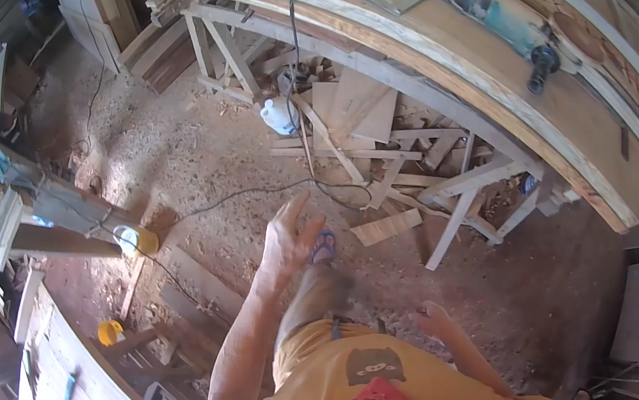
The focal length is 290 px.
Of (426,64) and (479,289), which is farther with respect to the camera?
(479,289)

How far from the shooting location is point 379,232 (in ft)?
4.409

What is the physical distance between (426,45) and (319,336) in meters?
0.653

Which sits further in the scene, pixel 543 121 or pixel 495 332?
pixel 495 332

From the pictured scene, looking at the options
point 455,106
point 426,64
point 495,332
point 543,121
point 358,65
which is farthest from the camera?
point 495,332

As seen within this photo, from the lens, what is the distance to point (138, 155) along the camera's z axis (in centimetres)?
154.8

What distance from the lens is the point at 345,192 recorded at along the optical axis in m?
1.416

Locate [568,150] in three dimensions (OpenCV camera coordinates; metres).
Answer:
(0.509, -0.118, 0.431)

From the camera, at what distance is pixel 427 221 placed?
1.362 m

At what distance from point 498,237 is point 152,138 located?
1999 mm

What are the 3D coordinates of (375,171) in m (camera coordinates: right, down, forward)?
(0.278, -0.144, 1.432)

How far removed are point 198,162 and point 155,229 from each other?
17.70 inches

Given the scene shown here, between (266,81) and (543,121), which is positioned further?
(266,81)

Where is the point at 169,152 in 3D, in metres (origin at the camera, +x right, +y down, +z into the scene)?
(-0.875, -0.286, 1.514)

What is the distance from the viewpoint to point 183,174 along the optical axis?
1.471 m

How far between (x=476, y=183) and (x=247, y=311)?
3.081 ft

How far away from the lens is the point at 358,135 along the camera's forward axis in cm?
135.7

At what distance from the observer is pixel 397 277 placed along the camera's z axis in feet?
4.280

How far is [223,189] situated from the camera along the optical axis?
144.1 cm

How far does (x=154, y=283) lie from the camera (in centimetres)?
141.0

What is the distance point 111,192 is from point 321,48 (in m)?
1.695

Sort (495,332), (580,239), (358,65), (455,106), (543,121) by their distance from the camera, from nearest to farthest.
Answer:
(543,121) → (455,106) → (358,65) → (495,332) → (580,239)

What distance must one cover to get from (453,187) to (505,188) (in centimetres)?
52.4
